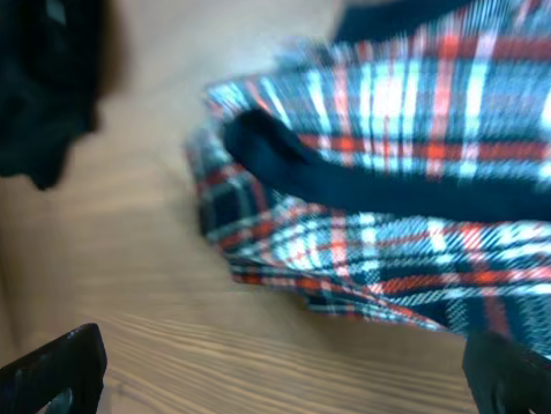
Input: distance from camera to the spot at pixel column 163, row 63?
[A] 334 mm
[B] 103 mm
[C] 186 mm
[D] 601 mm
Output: A
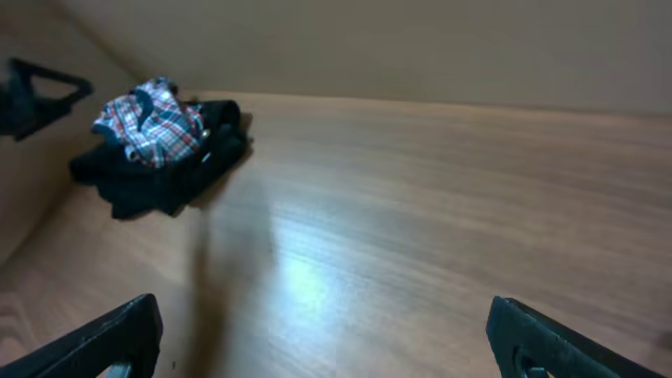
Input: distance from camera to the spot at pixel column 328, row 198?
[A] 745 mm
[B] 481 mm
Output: B
